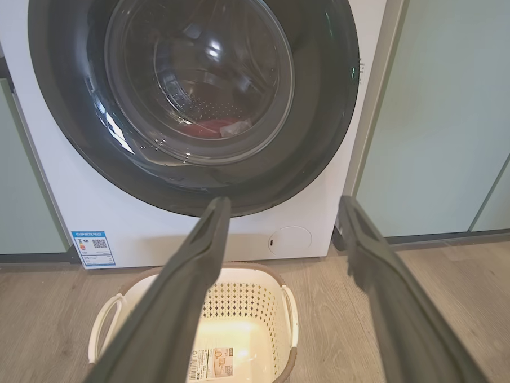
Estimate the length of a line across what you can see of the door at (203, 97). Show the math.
Actual size ≈ 49.6 cm
Edge pixels: (43, 97), (355, 97)
Size in pixels = 355 - 43 = 312 px
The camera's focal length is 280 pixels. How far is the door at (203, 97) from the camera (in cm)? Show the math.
Distance = focal length × actual size / size in pixels = 280 × 49.6 / 312 = 44.5 cm
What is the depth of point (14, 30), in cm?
39.3
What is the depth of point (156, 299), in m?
0.067
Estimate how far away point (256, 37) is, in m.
0.466
